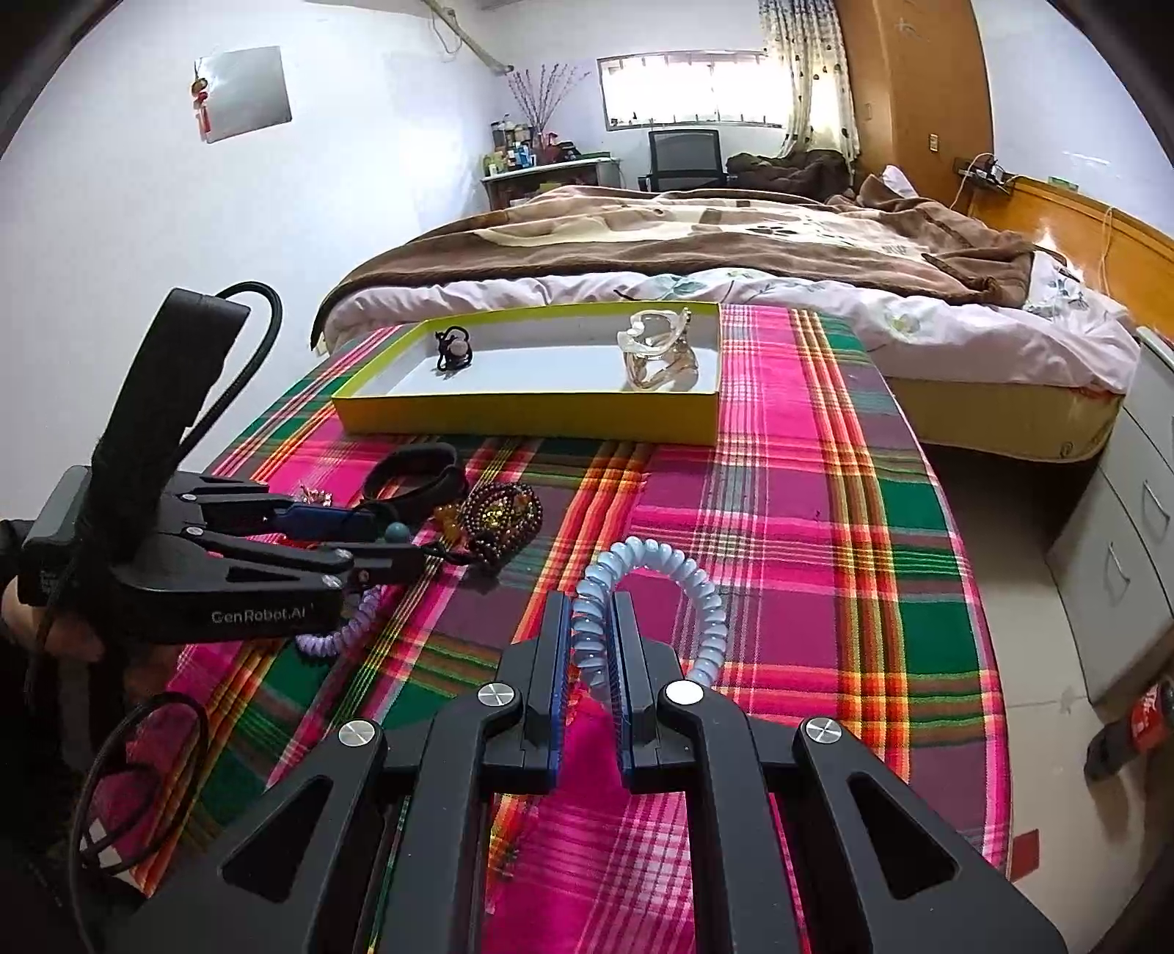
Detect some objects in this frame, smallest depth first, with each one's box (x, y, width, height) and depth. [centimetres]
- bed: [134, 305, 876, 649], 18.9 cm
- brown beaded hair tie: [434, 482, 109, 92], 21.6 cm
- black hair tie: [358, 443, 110, 91], 25.9 cm
- yellow white shallow box: [333, 302, 388, 143], 34.1 cm
- black hair tie: [435, 326, 38, 47], 36.8 cm
- brown blanket: [310, 177, 722, 169], 97.6 cm
- brown blanket: [726, 150, 126, 52], 173.0 cm
- black office chair: [647, 128, 81, 64], 211.4 cm

